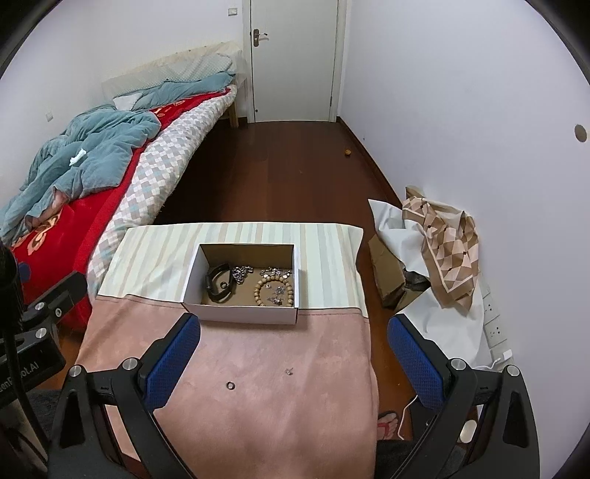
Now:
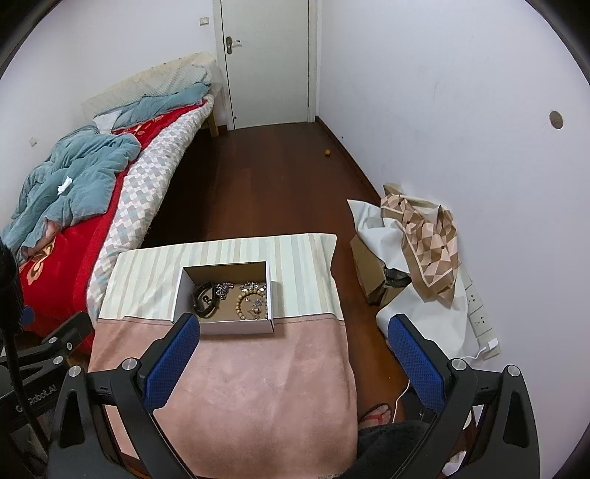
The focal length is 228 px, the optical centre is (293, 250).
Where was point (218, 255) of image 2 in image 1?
[238, 236]
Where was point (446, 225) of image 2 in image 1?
[468, 232]
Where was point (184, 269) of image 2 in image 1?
[201, 246]
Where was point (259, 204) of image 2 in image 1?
[276, 196]
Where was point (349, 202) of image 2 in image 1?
[370, 201]
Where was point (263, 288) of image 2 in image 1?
[286, 275]
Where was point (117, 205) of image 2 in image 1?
[131, 180]
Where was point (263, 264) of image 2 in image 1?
[290, 247]
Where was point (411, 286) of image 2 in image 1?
[430, 290]
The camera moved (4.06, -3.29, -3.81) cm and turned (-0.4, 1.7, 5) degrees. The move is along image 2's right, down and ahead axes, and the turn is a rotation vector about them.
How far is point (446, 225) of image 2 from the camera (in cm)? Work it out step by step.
In image 1: (468, 232)
Lens distortion: too large to triangulate
Depth by eye ≈ 70.0 cm
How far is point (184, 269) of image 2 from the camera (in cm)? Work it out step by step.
In image 1: (201, 246)
Lens distortion: too large to triangulate
Depth by eye ≈ 42.8 cm
